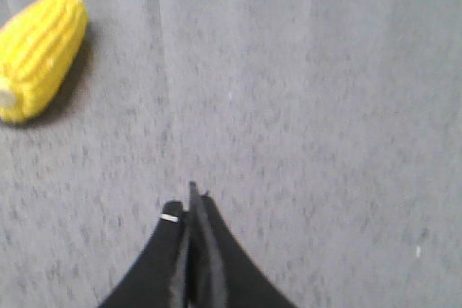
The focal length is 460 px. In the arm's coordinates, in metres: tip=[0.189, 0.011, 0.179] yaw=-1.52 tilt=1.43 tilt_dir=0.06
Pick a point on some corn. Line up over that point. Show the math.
Corn: pixel (18, 70)
Going straight down, the gripper lands: below the picture
Offset right in the picture ~ -0.103 m
Offset up in the picture ~ 0.163 m
Picture right, in the arm's axes = (cos(yaw), sin(yaw)) = (cos(-1.52), sin(-1.52)) = (0.051, -0.999)
Picture up, in the arm's axes = (-sin(yaw), cos(yaw)) = (0.999, 0.051)
Move = offset right * picture right + offset up * picture up = -0.103 * (0.051, -0.999) + 0.163 * (0.999, 0.051) = (0.158, 0.111) m
Target = tip + move = (0.189, 0.011) + (0.158, 0.111) = (0.347, 0.122) m
Distance to move = sqrt(0.158**2 + 0.111**2) = 0.193 m
Lined up to begin with (within 0.02 m)? 0.193 >= 0.02, so no
